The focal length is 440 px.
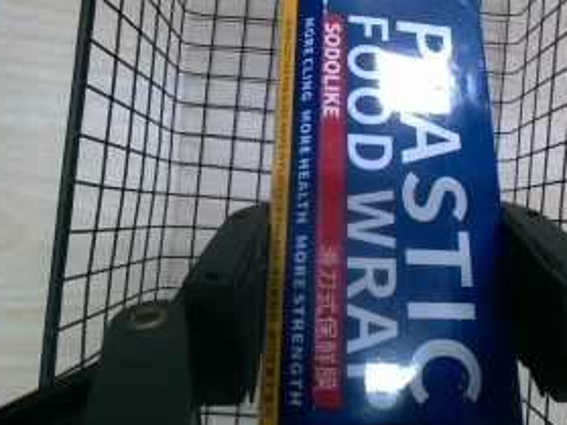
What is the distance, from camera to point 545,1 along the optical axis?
0.600ft

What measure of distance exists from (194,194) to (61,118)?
0.07 meters

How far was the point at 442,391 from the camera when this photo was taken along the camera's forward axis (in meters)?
0.07

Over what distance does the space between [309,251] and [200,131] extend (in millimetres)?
133

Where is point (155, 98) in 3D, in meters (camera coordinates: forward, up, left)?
(0.196, 0.049, 0.054)

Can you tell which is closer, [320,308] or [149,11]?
[320,308]

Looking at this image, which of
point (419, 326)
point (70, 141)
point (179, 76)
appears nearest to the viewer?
point (419, 326)

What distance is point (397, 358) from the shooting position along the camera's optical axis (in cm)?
6.8

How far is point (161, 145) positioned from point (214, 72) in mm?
39

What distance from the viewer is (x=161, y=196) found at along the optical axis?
197 mm

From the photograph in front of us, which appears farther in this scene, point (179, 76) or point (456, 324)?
point (179, 76)

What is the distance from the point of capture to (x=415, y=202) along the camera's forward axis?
0.250ft

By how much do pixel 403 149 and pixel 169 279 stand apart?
0.14m

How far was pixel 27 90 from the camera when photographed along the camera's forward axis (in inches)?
7.93

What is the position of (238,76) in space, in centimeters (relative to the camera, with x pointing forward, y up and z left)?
(19.4, 5.9, 1.9)

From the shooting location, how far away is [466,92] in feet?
0.27

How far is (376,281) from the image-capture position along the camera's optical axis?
7.2 cm

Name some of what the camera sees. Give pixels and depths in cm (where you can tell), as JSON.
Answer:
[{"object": "blue box", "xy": [397, 228], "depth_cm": 7.5}, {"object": "wire basket", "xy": [122, 116]}]
